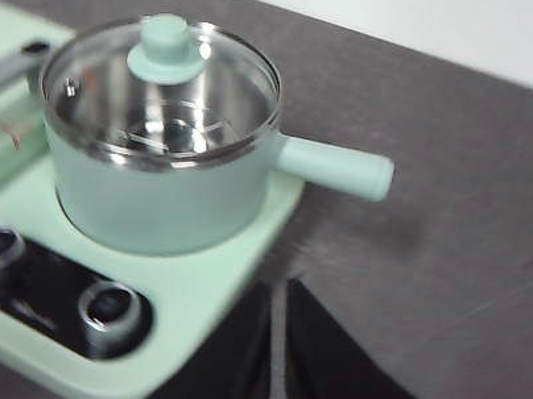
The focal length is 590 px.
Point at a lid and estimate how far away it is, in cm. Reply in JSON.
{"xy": [128, 94], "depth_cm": 43.7}
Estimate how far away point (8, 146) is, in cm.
42.0
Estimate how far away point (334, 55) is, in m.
0.727
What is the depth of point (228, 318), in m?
0.104
